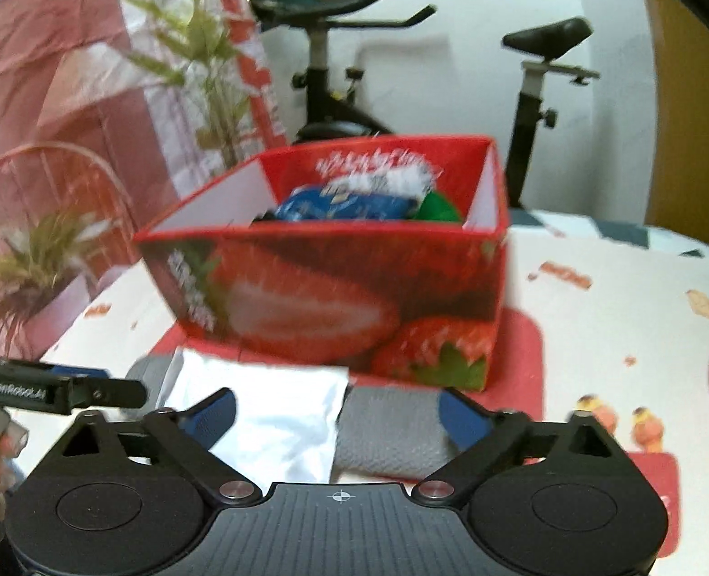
pixel (x=363, y=210) camera distance (cm): 31.7
pixel (x=321, y=35) or pixel (x=427, y=113) nearer camera: pixel (x=321, y=35)
deeper object, pixel (x=577, y=244) vs pixel (x=171, y=87): pixel (x=171, y=87)
d(pixel (x=331, y=255), pixel (x=321, y=35)) (cm): 89.1
spatial distance pixel (x=363, y=210) to pixel (x=171, y=87) (cm): 54.4
